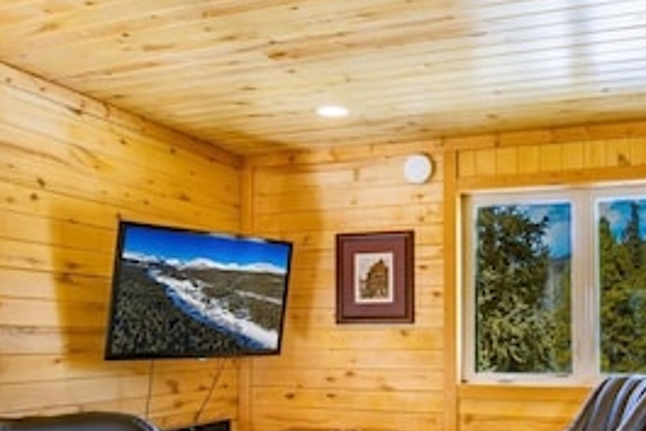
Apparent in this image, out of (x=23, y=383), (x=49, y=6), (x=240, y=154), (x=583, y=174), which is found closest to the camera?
(x=49, y=6)

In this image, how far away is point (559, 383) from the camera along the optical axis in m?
4.28

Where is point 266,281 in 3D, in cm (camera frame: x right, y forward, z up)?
(-31, 447, -39)

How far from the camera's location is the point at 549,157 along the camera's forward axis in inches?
174

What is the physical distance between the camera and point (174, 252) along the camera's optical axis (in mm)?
3873

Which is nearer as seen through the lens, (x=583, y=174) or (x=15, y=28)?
(x=15, y=28)

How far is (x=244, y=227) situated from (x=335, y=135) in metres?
0.94

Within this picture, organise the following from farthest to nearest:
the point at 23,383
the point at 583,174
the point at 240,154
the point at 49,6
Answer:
the point at 240,154 > the point at 583,174 > the point at 23,383 > the point at 49,6

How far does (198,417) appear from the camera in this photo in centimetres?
460

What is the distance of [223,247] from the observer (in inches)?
164

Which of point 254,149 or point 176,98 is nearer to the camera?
point 176,98

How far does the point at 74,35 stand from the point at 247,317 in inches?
71.6

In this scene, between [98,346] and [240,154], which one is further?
[240,154]

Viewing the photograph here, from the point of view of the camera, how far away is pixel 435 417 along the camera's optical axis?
14.7 ft

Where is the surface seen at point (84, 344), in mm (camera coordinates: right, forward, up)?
(-1142, 3809, -634)

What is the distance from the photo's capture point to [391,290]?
4700mm

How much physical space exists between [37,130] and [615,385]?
9.76 ft

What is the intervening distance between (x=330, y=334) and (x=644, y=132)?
2.20m

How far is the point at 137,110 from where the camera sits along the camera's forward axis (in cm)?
424

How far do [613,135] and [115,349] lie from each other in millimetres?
2846

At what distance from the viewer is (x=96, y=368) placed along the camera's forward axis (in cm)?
386

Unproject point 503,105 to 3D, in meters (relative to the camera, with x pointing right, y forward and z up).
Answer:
(0.93, 4.01, 0.55)

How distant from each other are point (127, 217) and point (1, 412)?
1.22 metres
